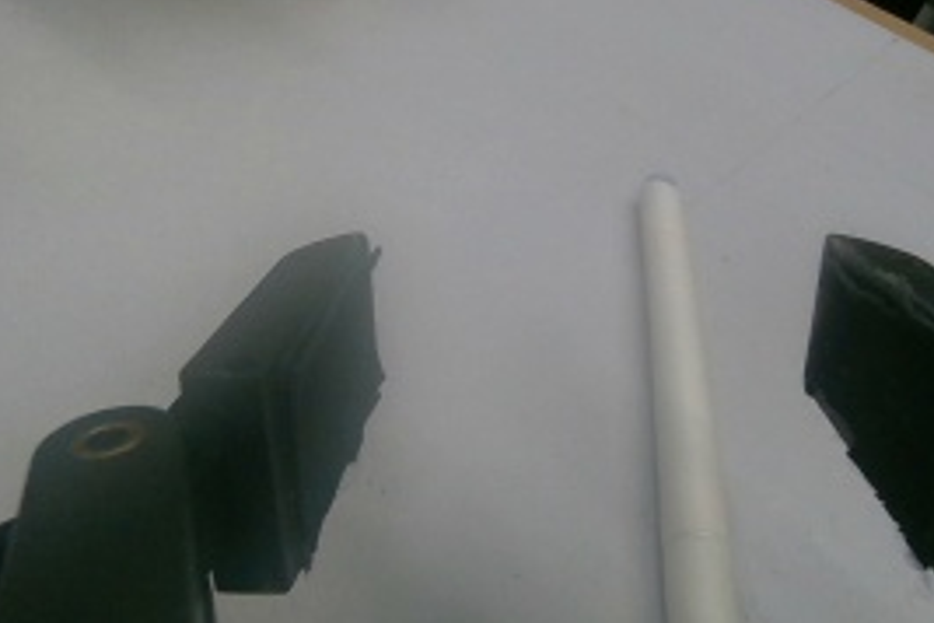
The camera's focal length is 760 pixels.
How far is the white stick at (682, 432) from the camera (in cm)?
16.7
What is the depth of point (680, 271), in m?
0.198
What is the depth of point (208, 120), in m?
0.210
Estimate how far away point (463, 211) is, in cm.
20.9
